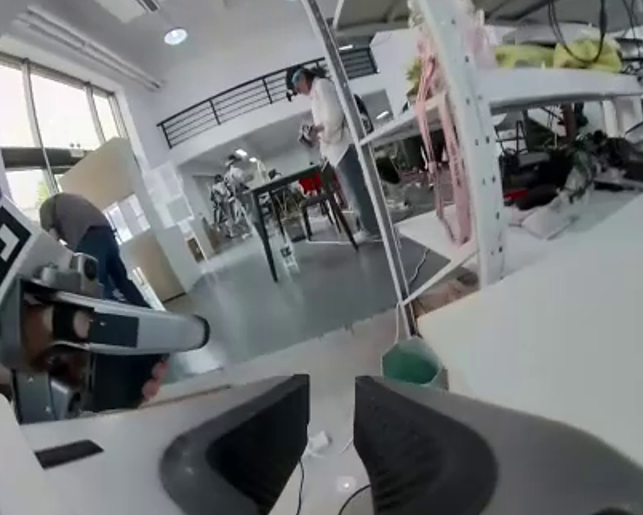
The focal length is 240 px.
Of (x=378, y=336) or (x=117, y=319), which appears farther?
(x=378, y=336)

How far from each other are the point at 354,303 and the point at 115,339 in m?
1.176

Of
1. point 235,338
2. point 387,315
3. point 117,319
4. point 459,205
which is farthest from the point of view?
point 235,338

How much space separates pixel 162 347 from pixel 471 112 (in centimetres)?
44.5

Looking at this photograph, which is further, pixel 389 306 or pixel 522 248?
pixel 389 306

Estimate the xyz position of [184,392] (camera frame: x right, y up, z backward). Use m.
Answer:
(-0.742, -0.727, -1.109)

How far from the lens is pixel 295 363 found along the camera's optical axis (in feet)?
3.635

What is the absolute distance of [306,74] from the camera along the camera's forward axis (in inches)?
62.51

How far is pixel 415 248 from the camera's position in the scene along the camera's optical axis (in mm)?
1604

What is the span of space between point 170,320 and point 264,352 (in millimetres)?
1066

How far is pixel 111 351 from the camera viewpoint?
0.120 m

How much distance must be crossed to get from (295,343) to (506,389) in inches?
40.48

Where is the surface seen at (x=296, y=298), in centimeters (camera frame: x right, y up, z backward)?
(-16.0, -26.2, -153.4)

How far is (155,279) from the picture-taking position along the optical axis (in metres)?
2.569

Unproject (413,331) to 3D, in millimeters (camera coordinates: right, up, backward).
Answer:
(446, -363, -1099)

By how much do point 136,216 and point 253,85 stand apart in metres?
4.905

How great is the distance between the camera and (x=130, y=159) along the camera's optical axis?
7.586 ft

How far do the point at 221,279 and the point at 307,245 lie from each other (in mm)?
1052

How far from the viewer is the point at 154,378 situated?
6.09 inches

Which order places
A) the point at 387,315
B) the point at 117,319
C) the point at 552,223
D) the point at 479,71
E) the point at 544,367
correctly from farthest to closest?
the point at 387,315, the point at 552,223, the point at 479,71, the point at 544,367, the point at 117,319

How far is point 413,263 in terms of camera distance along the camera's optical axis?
1.435 metres

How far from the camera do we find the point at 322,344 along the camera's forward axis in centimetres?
109.3

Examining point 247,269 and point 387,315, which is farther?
point 247,269
